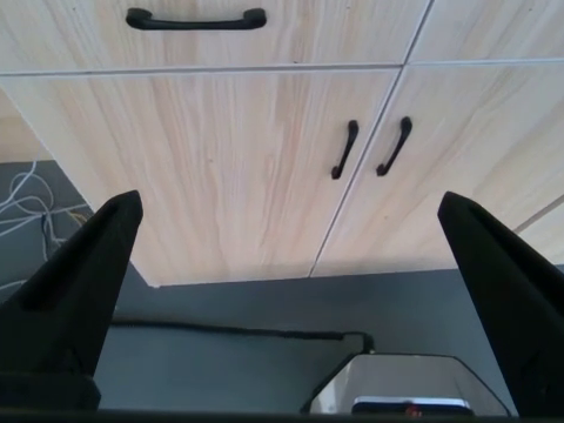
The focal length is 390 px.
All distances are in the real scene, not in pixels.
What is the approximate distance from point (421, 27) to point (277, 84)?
0.515 feet

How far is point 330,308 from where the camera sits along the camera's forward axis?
3.516ft

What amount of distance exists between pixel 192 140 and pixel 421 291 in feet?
2.793

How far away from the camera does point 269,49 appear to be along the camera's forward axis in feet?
1.337

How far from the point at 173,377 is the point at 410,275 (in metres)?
0.700

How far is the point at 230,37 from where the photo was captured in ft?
1.274

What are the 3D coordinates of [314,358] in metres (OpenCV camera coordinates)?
(0.086, 0.381, 1.010)

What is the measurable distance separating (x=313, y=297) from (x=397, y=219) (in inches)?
15.18

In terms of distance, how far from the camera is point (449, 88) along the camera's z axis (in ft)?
1.596

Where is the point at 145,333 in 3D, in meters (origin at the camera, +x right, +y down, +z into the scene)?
(-0.353, 0.316, 1.000)

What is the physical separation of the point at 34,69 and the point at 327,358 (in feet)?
2.930

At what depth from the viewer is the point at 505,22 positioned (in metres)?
0.412

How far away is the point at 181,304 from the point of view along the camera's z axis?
1.038 m

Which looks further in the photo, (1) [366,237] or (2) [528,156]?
(1) [366,237]

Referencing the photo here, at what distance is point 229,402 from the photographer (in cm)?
94.4

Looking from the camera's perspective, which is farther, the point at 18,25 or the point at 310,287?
the point at 310,287

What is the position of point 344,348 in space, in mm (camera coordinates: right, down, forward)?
(167, 359, 1031)

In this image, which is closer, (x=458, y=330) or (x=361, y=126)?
(x=361, y=126)

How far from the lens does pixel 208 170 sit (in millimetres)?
582

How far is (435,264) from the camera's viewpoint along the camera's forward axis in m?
1.085

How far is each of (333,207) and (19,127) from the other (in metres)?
0.913

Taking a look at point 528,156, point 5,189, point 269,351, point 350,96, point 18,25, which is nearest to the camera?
point 18,25

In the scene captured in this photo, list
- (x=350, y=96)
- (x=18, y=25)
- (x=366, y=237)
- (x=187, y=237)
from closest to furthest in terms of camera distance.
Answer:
(x=18, y=25) → (x=350, y=96) → (x=187, y=237) → (x=366, y=237)
